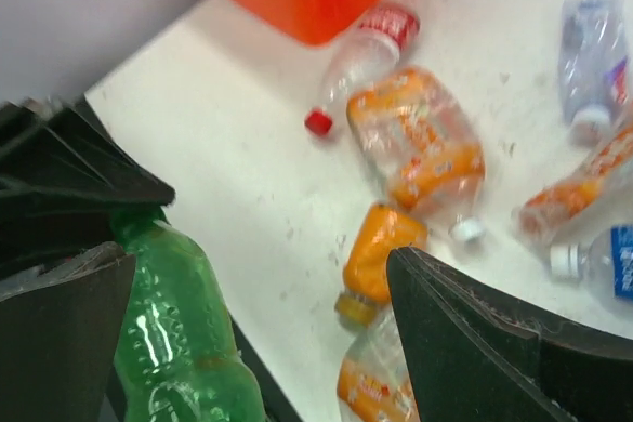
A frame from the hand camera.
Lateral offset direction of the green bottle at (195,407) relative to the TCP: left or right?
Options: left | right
left

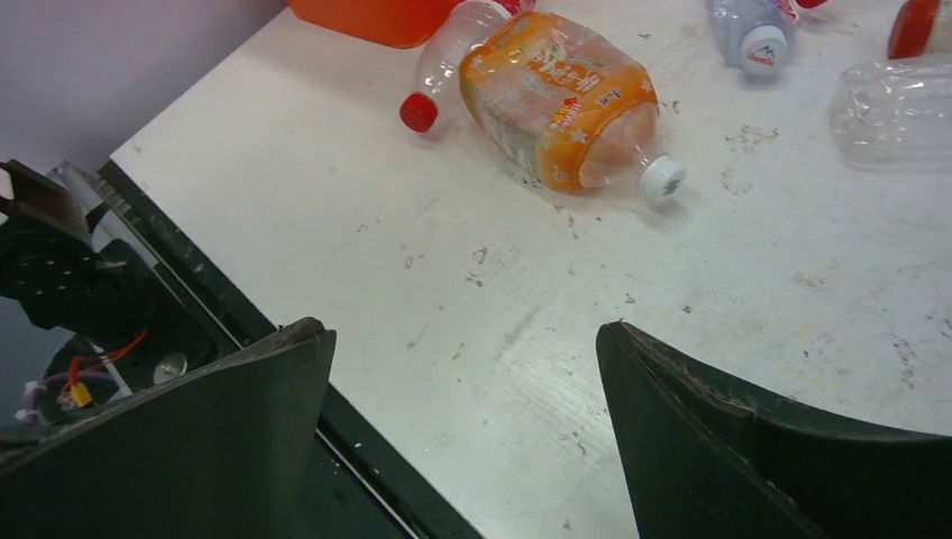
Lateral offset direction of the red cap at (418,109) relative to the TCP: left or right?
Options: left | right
left

